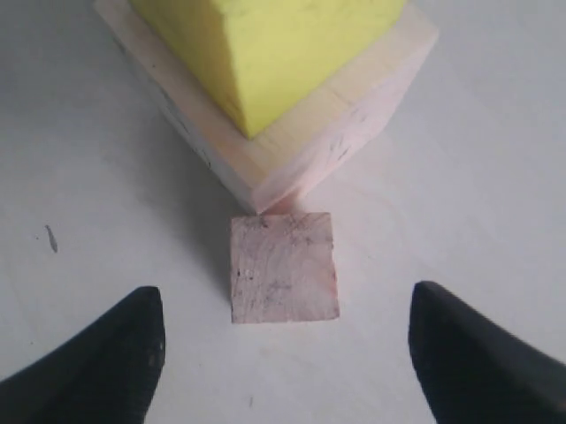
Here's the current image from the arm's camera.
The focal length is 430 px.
The brown cube seen at column 284, row 274 appears at a camera distance of 15.7 cm.
The camera sees the yellow cube seen at column 258, row 53 at a depth of 9.0 cm.
As the crow flies, the yellow cube seen at column 258, row 53 to the brown cube seen at column 284, row 274 is 8.9 cm.
The true width of the brown cube seen at column 284, row 274 is 3.7 cm.
